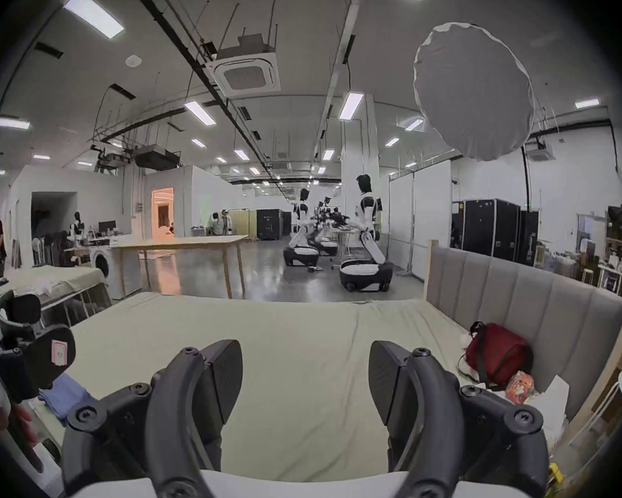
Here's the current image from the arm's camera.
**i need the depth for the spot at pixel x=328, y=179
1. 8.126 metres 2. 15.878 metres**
1. 8.126 metres

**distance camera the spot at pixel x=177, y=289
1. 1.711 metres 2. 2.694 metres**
2. 2.694 metres

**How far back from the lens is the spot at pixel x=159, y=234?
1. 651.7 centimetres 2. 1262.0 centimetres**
1. 651.7 centimetres

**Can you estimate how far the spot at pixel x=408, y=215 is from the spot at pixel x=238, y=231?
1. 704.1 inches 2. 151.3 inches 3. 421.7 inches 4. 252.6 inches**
4. 252.6 inches

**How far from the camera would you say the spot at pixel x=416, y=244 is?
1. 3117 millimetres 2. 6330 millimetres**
1. 3117 millimetres

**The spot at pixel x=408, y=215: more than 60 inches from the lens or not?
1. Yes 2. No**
1. Yes

